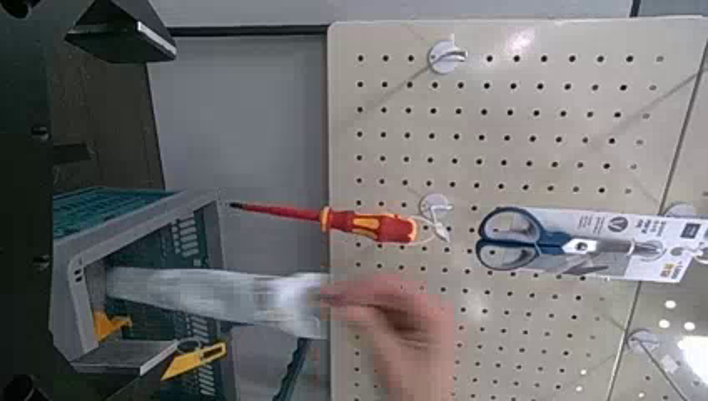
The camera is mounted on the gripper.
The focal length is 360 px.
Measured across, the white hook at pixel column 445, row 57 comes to 35 millimetres.
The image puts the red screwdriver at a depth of 378 millimetres.
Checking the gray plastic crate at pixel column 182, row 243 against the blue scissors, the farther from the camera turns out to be the gray plastic crate.
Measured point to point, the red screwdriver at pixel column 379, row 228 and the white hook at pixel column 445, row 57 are 205 millimetres apart.
